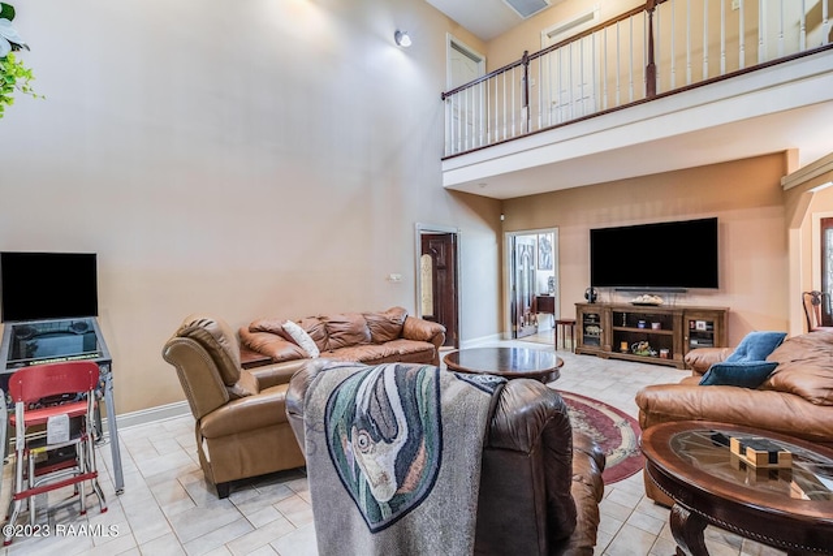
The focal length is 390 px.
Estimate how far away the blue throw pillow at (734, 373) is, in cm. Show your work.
Edge pixels: (703, 375), (771, 375)
True span ≈ 34.9 cm
Apparent span = 771 − 703 = 68 px
Distance = focal length × true span / apparent span = 390 × 34.9 / 68 = 200.2 cm
